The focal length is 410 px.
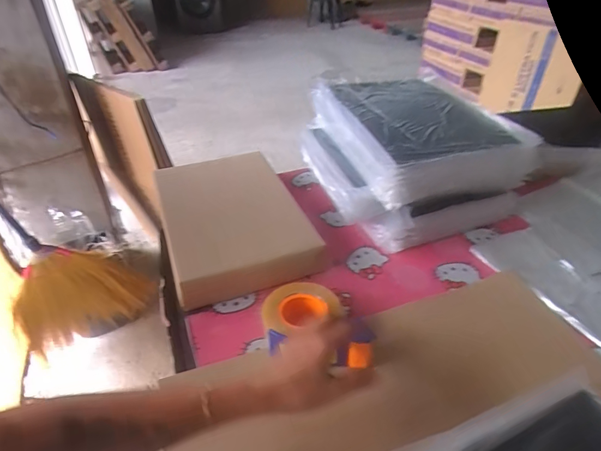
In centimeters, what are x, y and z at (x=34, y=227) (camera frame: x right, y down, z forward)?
(-106.3, 1.0, 164.6)

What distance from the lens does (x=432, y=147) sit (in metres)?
0.763

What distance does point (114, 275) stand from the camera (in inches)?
64.43

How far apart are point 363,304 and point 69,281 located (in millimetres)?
1261

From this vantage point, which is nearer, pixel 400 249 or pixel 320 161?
pixel 400 249

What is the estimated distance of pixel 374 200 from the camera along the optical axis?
2.552 ft

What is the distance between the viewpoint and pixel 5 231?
55.63 inches

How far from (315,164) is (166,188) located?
0.367m

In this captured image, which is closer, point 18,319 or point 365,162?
point 365,162

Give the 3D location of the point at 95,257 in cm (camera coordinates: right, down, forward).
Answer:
(-78.5, 12.2, 157.9)

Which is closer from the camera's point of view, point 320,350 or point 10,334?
point 320,350

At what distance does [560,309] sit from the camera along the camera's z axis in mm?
680

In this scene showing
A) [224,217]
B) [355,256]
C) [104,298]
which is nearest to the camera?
[355,256]

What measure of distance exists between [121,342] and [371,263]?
1447mm

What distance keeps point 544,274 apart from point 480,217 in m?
0.166

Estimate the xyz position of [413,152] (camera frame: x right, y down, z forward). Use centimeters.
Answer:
(20.5, -13.2, 74.5)

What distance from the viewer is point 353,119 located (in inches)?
33.64

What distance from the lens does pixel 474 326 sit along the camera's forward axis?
0.598 metres

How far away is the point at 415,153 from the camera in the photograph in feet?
2.433

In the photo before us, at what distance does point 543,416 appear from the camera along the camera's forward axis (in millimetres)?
467

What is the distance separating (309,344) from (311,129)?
64.8 cm

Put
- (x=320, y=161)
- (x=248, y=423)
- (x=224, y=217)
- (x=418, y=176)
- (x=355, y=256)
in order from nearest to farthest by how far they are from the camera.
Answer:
(x=248, y=423), (x=418, y=176), (x=355, y=256), (x=320, y=161), (x=224, y=217)

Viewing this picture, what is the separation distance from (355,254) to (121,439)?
1.780ft
